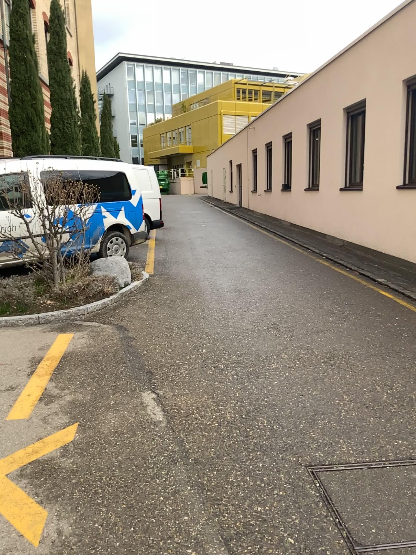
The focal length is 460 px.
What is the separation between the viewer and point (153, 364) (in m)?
3.85

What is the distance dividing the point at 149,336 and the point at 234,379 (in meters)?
1.22

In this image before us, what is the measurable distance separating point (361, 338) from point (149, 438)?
8.44 feet

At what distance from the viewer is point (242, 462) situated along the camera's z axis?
256 cm

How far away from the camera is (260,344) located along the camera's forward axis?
14.1 feet

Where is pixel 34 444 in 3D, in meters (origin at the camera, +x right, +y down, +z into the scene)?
(-0.81, 0.81, 2.16)

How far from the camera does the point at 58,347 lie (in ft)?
13.8

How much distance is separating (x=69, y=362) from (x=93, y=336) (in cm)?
65

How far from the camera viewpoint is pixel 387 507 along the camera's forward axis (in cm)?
223

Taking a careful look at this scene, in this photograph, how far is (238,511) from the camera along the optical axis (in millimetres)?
2184

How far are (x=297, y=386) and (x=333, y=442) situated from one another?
74cm

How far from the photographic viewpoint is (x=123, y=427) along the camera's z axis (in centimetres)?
288

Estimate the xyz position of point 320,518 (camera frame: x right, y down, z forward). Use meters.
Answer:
(0.53, 1.15, 2.15)

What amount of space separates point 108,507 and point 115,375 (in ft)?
4.91

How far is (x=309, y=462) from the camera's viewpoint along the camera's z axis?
257cm

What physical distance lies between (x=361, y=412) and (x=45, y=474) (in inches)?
79.4

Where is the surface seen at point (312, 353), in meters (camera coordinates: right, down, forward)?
(0.94, 0.73, 4.12)

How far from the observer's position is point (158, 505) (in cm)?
222
